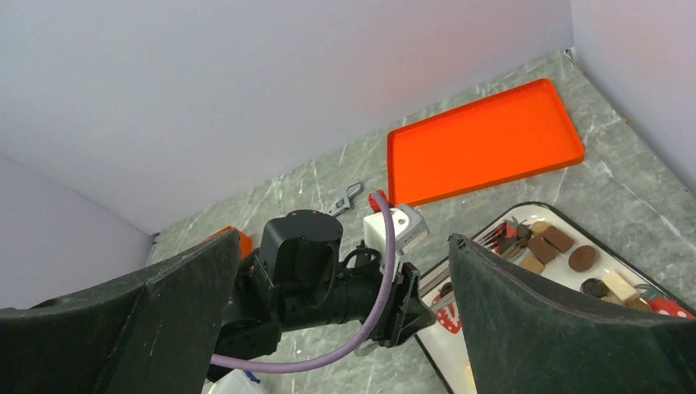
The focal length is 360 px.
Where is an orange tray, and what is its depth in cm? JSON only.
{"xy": [501, 139], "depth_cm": 62.8}
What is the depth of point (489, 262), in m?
0.11
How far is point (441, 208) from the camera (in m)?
0.61
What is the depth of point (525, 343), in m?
0.08
